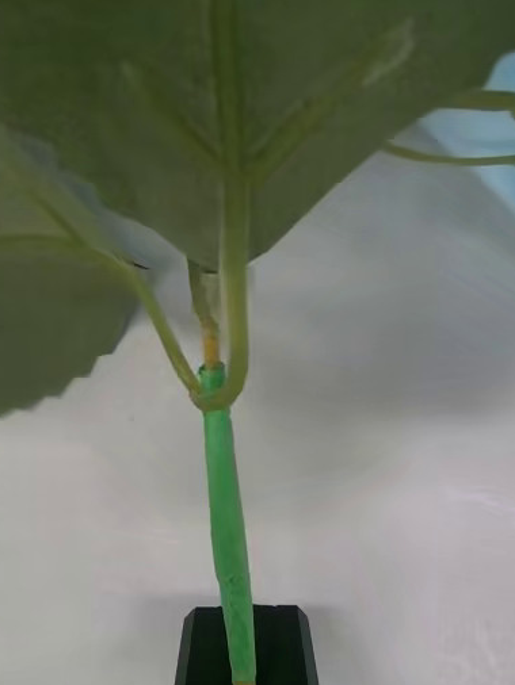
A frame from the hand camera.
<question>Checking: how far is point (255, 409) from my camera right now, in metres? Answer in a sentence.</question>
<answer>Point (255, 409) appears at a camera distance of 0.109 m.</answer>
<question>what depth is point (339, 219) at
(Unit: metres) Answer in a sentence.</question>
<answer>The camera sees point (339, 219) at a depth of 0.110 m.</answer>
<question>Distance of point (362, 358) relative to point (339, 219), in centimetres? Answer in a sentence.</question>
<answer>The real-world distance between point (339, 219) and point (362, 358) is approximately 2.8 cm.</answer>
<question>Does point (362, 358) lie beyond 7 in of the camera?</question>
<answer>no</answer>
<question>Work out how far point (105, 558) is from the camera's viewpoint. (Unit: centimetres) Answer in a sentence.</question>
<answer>Looking through the camera, point (105, 558) is about 11.0 cm away.</answer>
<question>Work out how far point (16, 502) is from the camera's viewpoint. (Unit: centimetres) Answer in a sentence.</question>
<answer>In camera coordinates, point (16, 502) has a depth of 11.2 cm.</answer>
